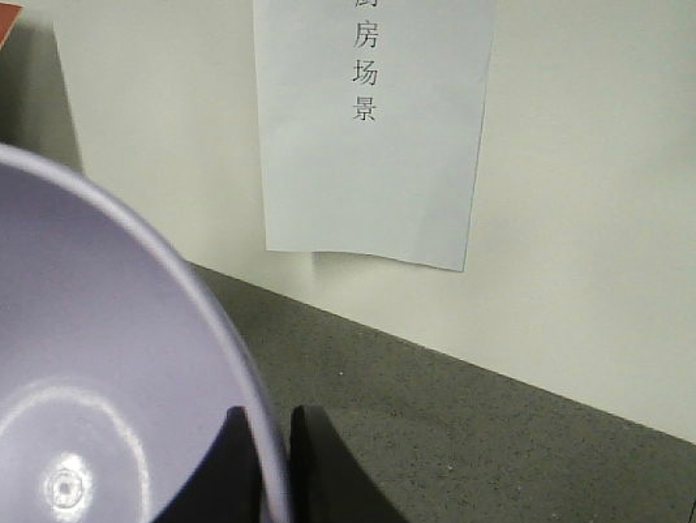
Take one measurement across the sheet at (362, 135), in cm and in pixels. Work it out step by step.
Real span ≈ 21.1 cm
Endpoints: (260, 135), (480, 135)
Span in pixels = 480 - 260 = 220 px
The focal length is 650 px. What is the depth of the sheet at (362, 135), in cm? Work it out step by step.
Depth = focal length · real span / span in pixels = 650 · 21.1 / 220 = 62.3 cm
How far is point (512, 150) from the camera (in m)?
0.541
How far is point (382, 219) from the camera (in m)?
0.637
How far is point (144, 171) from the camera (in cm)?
86.6
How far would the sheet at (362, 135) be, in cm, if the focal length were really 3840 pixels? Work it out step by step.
Depth = focal length · real span / span in pixels = 3840 · 21.1 / 220 = 368.3 cm
